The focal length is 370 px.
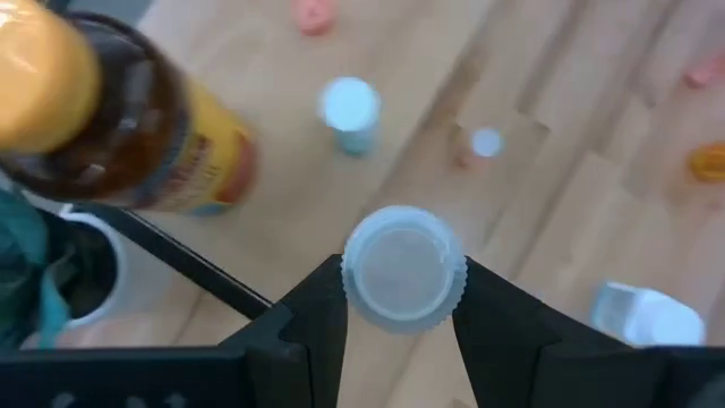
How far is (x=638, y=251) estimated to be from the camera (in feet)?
1.18

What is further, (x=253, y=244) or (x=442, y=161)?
(x=442, y=161)

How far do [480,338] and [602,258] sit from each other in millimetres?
351

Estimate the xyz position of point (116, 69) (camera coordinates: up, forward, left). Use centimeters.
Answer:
(4.6, 12.1, 8.3)

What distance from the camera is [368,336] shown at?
365 mm

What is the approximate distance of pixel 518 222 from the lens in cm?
36.7

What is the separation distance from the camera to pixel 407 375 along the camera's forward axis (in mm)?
360

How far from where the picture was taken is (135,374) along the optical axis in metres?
0.04

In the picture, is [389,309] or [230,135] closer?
[389,309]

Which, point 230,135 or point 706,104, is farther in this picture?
point 706,104

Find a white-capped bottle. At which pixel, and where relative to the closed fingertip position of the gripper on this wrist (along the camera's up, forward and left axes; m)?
(399,270), offset (0.005, -0.025, 0.002)

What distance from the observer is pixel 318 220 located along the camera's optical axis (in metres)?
0.23

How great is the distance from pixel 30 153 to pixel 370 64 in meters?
0.18

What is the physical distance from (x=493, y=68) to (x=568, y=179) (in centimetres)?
13.7

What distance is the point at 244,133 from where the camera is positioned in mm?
210

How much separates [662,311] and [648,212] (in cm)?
12.7

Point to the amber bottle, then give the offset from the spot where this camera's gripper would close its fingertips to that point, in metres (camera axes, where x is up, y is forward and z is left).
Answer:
(126, 126), offset (0.047, 0.014, 0.091)

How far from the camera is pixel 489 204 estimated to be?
37.0 centimetres

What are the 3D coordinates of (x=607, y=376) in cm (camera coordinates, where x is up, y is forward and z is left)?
(-2.1, 4.5, -3.0)
